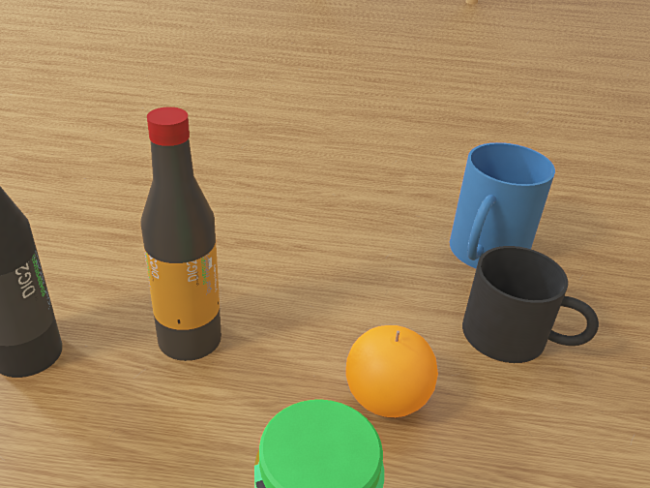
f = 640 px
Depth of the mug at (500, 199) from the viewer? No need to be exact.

approximately 659 mm

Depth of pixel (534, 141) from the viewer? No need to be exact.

approximately 974 mm

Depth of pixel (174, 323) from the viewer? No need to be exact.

approximately 557 mm

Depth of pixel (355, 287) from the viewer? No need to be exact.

approximately 681 mm

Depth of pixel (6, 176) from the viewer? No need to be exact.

approximately 815 mm

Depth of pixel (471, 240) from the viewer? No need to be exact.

approximately 658 mm

